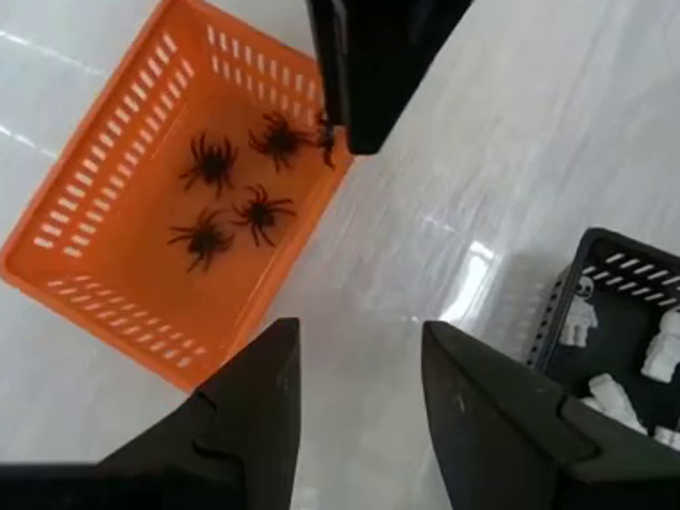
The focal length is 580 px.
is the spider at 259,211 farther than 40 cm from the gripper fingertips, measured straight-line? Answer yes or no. no
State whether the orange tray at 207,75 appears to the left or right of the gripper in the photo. left
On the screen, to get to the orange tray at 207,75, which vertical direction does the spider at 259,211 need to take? up
